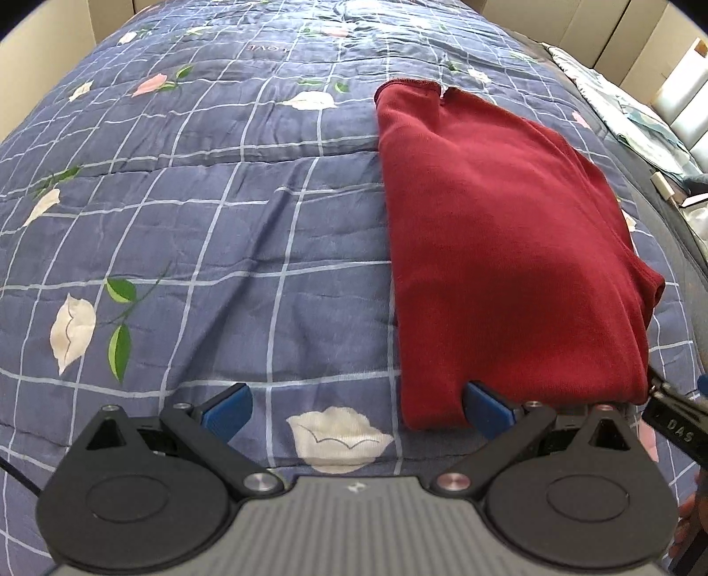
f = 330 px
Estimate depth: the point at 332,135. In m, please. 0.25
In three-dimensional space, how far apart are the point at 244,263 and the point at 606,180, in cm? 35
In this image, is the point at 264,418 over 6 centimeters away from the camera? yes
